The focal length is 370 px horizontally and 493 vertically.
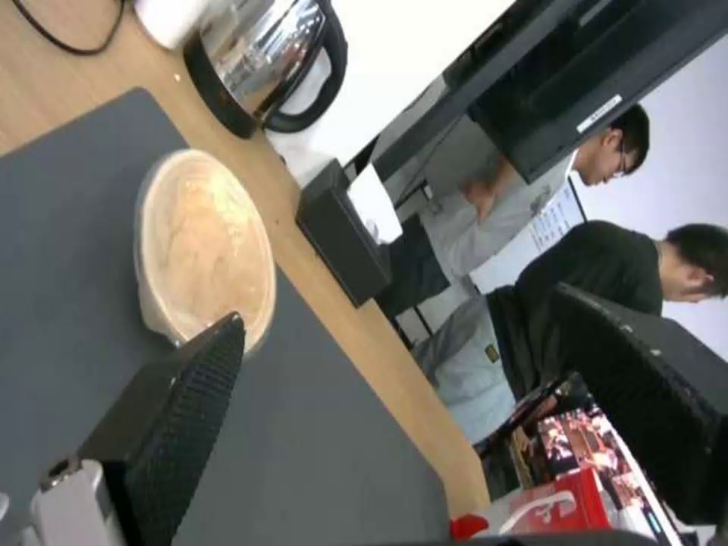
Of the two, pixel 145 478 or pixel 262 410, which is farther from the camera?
pixel 262 410

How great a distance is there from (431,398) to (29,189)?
0.89m

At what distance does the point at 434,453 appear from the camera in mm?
848

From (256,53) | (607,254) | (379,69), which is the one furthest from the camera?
(607,254)

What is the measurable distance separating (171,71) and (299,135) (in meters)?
0.25

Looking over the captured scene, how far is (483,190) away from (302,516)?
3.939ft

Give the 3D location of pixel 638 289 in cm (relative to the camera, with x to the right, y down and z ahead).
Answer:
(87.7, 1.1, 117.2)

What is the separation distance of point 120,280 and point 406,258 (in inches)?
48.82

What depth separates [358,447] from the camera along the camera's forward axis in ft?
1.85

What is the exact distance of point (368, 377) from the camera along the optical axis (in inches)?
27.93

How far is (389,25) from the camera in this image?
658mm

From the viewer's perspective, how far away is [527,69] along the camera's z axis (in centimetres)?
79.5

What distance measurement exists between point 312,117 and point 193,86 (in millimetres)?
196

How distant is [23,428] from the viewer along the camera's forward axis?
0.23m

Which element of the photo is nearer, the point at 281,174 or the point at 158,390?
the point at 158,390

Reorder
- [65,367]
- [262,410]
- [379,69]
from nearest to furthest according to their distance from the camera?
1. [65,367]
2. [262,410]
3. [379,69]

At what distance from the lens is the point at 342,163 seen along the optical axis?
2.495ft

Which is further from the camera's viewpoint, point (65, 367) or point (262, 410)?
point (262, 410)

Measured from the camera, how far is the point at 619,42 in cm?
67.8

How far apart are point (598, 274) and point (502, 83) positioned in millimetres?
685

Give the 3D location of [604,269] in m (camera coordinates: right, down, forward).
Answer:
(0.796, -0.037, 1.219)

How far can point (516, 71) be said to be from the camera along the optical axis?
81.7 cm

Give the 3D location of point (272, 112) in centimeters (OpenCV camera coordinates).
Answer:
(-15.5, -21.9, 62.7)
